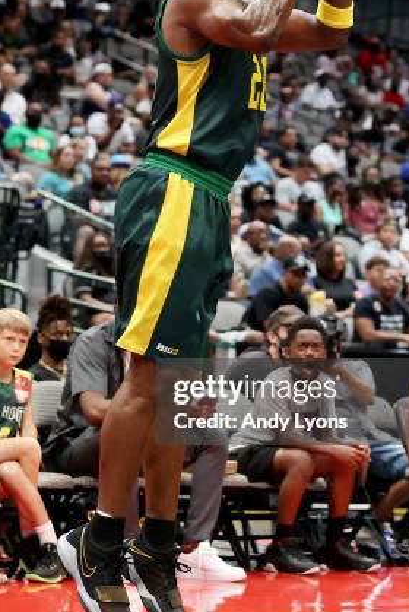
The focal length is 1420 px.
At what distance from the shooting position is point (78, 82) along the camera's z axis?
17.0 m

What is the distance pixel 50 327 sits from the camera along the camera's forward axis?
8259 millimetres

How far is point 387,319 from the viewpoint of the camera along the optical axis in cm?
1105

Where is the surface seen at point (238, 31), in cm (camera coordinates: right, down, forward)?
(10, -80, 410)

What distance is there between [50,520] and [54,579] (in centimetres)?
45

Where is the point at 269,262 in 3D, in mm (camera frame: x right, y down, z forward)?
(523, -352, 11379)

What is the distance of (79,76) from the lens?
17.1 meters

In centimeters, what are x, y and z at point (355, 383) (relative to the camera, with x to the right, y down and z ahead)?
(86, 44, 807)

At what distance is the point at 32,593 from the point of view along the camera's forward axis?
638 cm

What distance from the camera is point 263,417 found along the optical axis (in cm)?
774

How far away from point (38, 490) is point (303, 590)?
1.40 meters

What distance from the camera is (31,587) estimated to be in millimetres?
6577

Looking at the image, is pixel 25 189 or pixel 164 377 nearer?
pixel 164 377

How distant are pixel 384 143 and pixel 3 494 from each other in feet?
45.7

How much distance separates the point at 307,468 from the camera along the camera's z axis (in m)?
7.49

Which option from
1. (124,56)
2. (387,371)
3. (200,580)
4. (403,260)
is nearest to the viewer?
(200,580)

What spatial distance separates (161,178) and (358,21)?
891 inches

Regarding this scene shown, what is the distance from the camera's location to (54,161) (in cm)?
1291

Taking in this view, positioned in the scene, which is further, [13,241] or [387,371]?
[13,241]

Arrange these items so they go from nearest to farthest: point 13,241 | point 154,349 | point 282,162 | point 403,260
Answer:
point 154,349
point 13,241
point 403,260
point 282,162

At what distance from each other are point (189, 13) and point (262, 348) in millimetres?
4471

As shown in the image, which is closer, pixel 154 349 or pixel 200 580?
pixel 154 349

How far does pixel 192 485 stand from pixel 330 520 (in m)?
0.85
